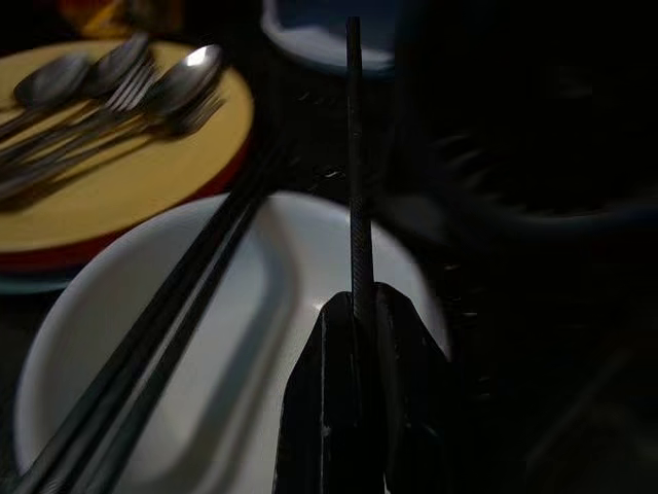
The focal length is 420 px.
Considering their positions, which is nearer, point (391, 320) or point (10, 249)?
point (391, 320)

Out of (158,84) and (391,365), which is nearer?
(391,365)

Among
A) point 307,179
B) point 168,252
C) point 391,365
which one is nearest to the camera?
point 391,365

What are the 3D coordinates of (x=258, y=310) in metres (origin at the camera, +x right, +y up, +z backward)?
(-0.033, -0.032, -0.196)

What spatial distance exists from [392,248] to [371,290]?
0.088 metres

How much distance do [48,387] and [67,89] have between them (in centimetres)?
22.4

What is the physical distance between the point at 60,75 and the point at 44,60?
0.022 metres

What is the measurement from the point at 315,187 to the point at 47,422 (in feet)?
0.596

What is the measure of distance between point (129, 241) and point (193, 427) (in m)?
0.077

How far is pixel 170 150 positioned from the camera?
0.266 metres

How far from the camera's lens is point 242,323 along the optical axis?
19.1 centimetres

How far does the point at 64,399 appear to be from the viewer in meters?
0.131

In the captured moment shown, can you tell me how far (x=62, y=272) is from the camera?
0.193 meters

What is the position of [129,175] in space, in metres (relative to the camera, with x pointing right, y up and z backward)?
(-0.120, 0.040, -0.250)

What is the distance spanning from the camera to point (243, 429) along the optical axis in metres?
0.160

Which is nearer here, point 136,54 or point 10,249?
point 10,249

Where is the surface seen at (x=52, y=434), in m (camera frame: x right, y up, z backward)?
(-0.080, -0.056, -0.120)

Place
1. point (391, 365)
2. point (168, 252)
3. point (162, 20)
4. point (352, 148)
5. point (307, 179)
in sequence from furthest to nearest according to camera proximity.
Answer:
1. point (162, 20)
2. point (307, 179)
3. point (168, 252)
4. point (352, 148)
5. point (391, 365)

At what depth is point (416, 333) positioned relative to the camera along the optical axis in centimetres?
7.8

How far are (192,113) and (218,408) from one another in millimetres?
195

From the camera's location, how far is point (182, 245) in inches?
7.10

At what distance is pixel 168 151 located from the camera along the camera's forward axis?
10.43 inches

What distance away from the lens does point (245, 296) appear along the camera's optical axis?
19.7cm
